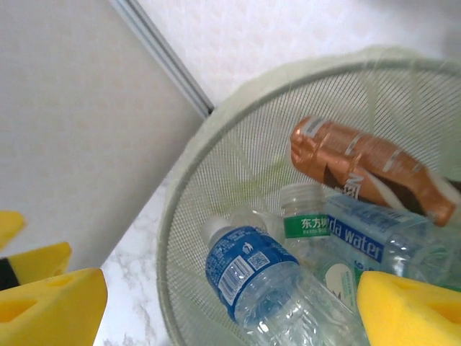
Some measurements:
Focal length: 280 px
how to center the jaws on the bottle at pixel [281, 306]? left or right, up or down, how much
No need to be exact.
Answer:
right: 3 cm and down: 7 cm
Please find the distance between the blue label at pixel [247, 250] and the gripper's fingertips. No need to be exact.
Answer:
roughly 11 cm
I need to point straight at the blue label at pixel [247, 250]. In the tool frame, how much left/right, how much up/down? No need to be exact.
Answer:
right: 1 cm and down: 6 cm
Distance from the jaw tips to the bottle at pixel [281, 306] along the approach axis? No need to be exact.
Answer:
roughly 5 cm
